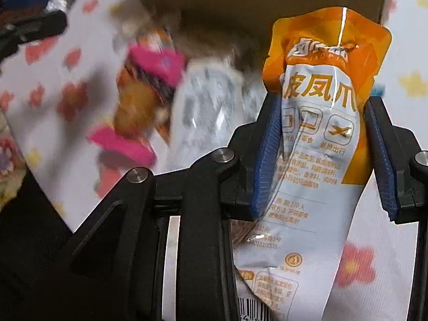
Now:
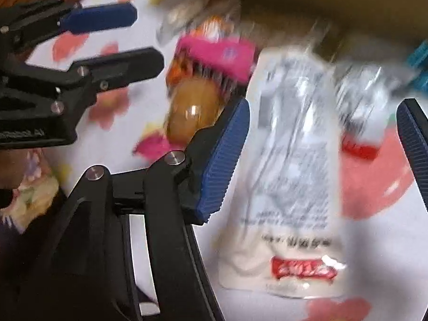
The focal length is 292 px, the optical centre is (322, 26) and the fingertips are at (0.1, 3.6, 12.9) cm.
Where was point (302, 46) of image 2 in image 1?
[222, 59]
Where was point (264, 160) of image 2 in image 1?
[184, 151]
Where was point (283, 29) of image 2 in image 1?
[211, 44]
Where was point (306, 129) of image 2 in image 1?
[217, 128]
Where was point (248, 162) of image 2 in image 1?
[173, 152]
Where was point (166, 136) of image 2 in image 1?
[114, 127]
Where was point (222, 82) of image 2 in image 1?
[159, 86]
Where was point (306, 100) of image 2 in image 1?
[218, 105]
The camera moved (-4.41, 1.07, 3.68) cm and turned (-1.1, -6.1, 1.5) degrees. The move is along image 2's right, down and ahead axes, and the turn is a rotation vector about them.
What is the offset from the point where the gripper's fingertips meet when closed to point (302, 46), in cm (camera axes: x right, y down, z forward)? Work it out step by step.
Same point in image 1: (222, 59)
Lens distortion: too large to triangulate
Estimated depth ≈ 21.4 cm
Right of the camera = (x − centre x) × depth ÷ focal length = (302 − 322) × 21.4 ÷ 292 = -1.5 cm
Down from the camera = (y − centre y) × depth ÷ focal length = (46 − 26) × 21.4 ÷ 292 = 1.5 cm
Offset = (right, down, depth) − fingertips = (-1.5, 1.5, 21.4) − (0.1, 3.6, 12.9) = (-1.6, -2.1, 8.5) cm
Would closing now pinch that exact spot? no
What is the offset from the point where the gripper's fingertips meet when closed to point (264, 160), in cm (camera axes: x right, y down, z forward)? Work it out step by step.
Same point in image 1: (184, 151)
Lens distortion: too large to triangulate
Estimated depth ≈ 15.9 cm
Right of the camera ≈ -3.5 cm
Down from the camera ≈ 8.1 cm
Offset = (right, down, depth) − fingertips = (-3.5, 8.1, 15.9) − (0.1, 3.6, 12.9) = (-3.6, 4.5, 3.0) cm
Would closing now pinch that exact spot? no
